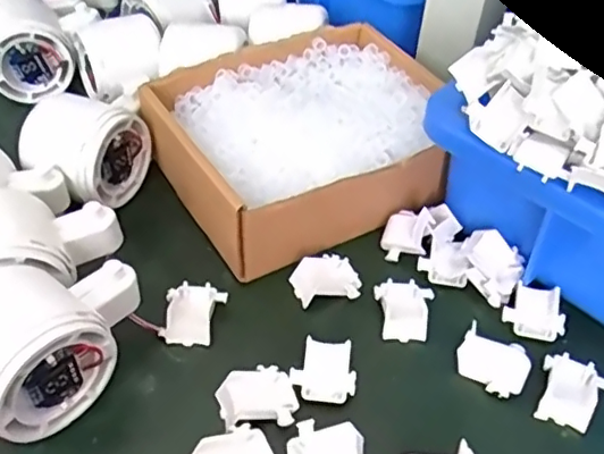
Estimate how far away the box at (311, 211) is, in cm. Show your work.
Edge pixels: (175, 193), (442, 82)
Real size ≈ 17.5 cm
Size in the image = √((442 - 175)² + (193 - 82)²) = 289 px
Focal length ≈ 640 px
Distance from the camera = focal length · real size / size in the image = 640 · 17.5 / 289 = 38.8 cm
